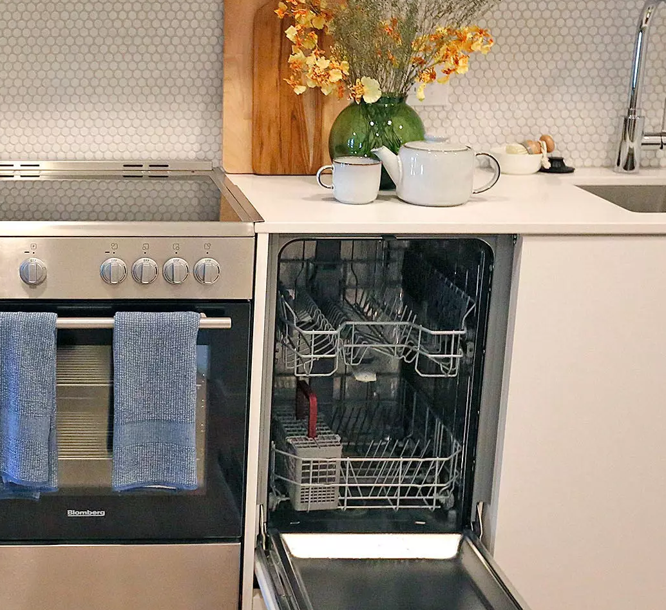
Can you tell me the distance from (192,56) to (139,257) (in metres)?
0.74

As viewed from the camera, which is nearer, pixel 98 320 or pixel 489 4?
pixel 98 320

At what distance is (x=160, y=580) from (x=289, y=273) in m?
0.70

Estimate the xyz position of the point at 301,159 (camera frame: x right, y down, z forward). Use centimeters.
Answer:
(-8, -34, 269)

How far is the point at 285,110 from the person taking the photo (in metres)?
2.66

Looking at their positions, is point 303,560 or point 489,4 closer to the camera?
point 303,560

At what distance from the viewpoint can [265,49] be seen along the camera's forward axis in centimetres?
263

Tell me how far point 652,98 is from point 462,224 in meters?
0.90

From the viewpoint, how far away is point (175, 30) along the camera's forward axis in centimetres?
266

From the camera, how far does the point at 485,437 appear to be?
7.86 feet

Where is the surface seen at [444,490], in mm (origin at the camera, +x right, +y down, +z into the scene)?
(241, 400, 2490)

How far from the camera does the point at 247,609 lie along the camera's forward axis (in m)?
2.37

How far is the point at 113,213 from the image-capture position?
2.26 m

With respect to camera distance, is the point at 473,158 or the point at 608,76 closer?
the point at 473,158

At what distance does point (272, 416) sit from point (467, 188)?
2.13ft

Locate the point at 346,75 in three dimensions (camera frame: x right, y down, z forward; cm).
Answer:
(3, -49, 246)

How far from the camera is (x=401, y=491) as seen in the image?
255 centimetres

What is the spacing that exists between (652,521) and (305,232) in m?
0.97

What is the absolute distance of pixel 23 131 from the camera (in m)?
2.67

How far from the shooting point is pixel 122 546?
2294 millimetres

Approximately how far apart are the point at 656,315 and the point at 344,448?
2.37 ft
